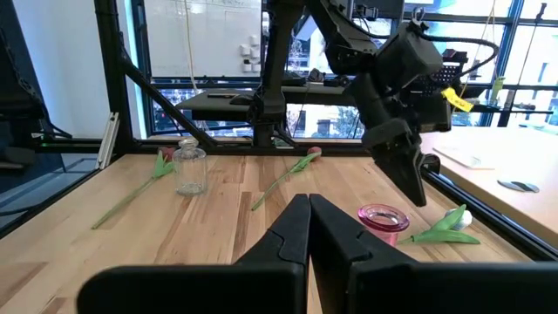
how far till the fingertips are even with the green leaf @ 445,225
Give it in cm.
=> about 26.1 cm
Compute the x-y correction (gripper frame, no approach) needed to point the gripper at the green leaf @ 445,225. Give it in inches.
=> 9.0 in right; 7.4 in down
